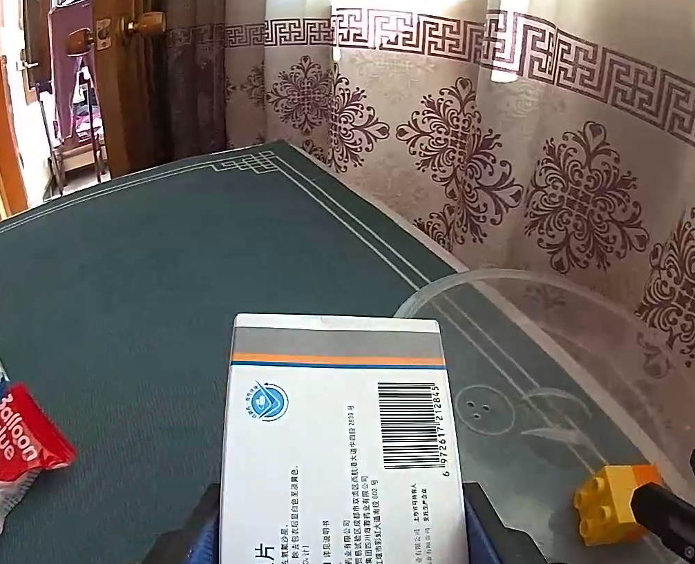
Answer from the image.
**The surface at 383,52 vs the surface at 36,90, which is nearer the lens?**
the surface at 383,52

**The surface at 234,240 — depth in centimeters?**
approx. 36.1 centimetres

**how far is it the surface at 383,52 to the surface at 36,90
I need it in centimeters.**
approx. 296.3 centimetres

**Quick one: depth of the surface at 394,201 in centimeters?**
approx. 51.2 centimetres

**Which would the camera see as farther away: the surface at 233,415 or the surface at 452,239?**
the surface at 452,239

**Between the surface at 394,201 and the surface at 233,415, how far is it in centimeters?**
approx. 43.8 centimetres

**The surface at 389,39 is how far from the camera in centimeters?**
approx. 40.3 centimetres

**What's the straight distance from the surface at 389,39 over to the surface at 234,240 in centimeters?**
approx. 26.9 centimetres

